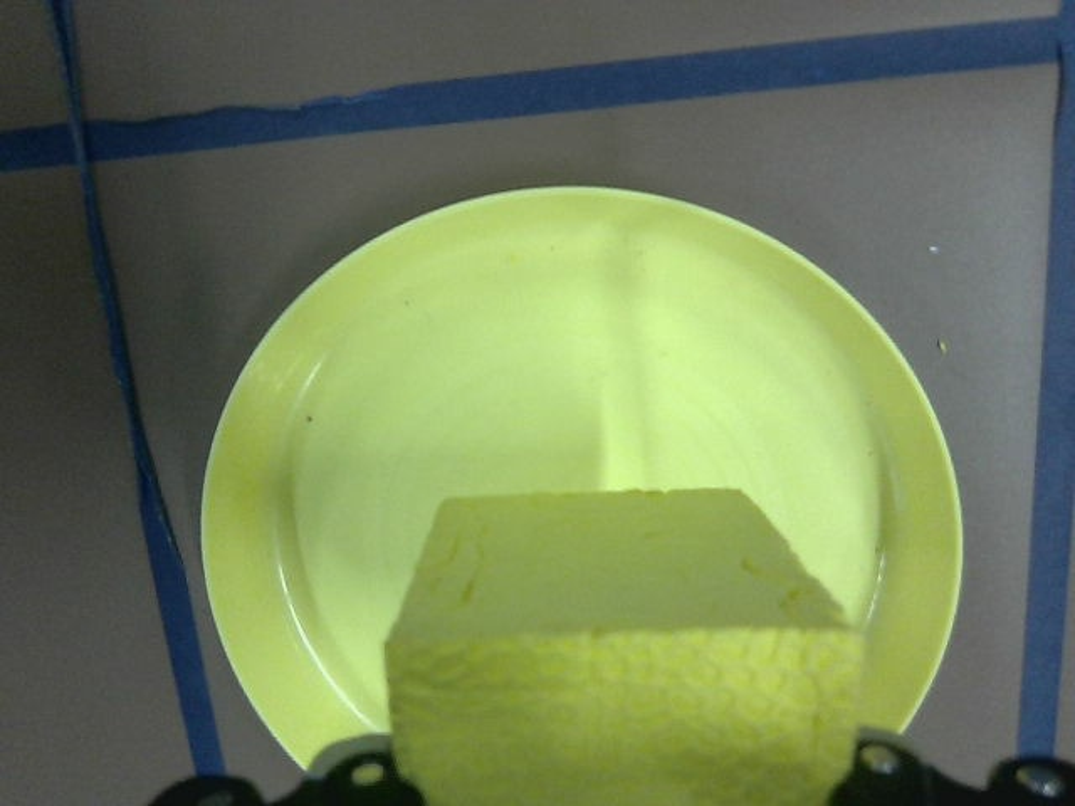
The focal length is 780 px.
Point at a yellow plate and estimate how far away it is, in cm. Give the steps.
Location: (546, 336)
Edges: (205, 489), (944, 445)
Span in pixels = √((944 - 205)² + (489 - 445)²) = 740 px
Actual span ≈ 19.6 cm
Distance from the camera = focal length · actual span / span in pixels = 780 · 19.6 / 740 = 20.7 cm
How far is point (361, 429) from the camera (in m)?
0.214
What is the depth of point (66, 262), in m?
0.211
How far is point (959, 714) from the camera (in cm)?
22.8
